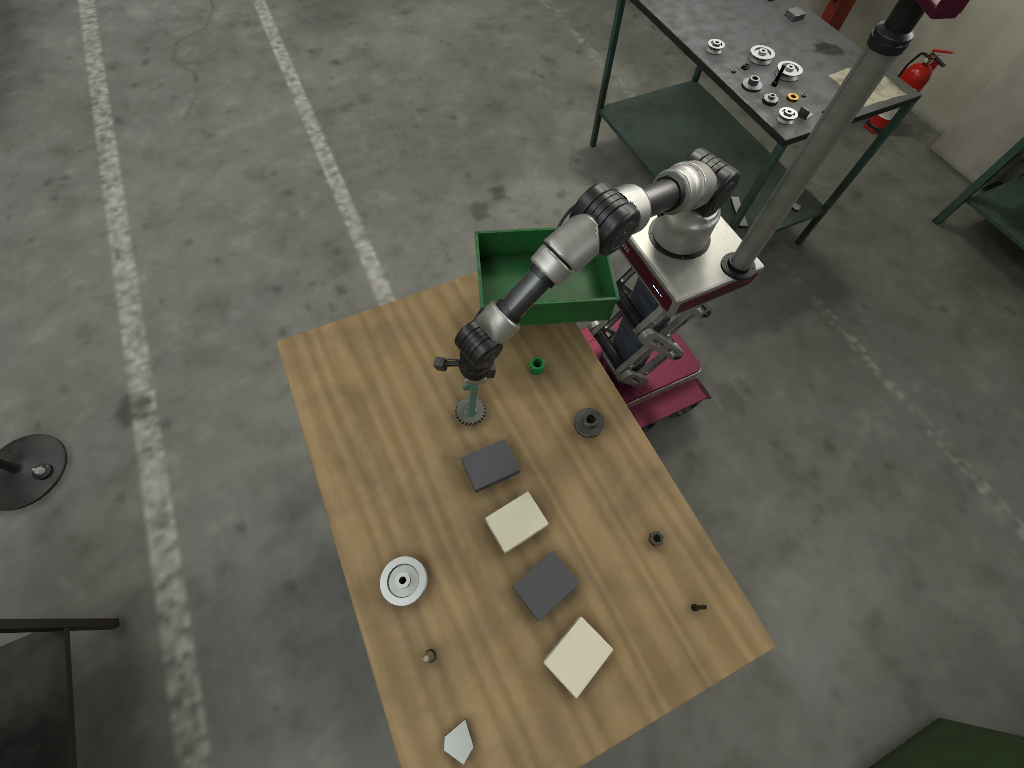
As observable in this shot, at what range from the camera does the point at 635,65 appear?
337.1 centimetres

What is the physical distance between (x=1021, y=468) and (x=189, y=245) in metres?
4.19

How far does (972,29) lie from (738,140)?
1624 mm

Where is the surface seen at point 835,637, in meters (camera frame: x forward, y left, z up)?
(1.790, -1.226, -0.960)

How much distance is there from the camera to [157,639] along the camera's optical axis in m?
1.73

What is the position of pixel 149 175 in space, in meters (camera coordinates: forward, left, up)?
(2.770, 2.125, 1.222)

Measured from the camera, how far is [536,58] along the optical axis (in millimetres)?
3379

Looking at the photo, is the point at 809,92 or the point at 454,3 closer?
the point at 809,92

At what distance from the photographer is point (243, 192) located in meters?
2.73

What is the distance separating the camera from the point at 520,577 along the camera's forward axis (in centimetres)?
106.6

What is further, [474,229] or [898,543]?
[474,229]

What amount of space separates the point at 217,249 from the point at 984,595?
3.85 metres

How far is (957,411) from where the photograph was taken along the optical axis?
2223 millimetres

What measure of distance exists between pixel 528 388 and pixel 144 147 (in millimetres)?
3139

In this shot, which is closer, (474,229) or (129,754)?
(129,754)

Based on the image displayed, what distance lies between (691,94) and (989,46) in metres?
1.72

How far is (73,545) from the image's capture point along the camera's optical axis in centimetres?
186.6

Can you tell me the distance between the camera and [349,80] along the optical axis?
321.3cm

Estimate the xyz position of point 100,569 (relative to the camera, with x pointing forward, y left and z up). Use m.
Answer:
(1.830, 1.594, -0.718)

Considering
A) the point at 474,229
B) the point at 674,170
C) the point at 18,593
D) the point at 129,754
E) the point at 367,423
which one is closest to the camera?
the point at 674,170

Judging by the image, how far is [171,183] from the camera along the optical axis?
2746 mm

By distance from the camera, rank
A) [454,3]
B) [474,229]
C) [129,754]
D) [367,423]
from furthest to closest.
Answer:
[454,3]
[474,229]
[129,754]
[367,423]

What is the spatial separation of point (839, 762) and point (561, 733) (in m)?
1.37
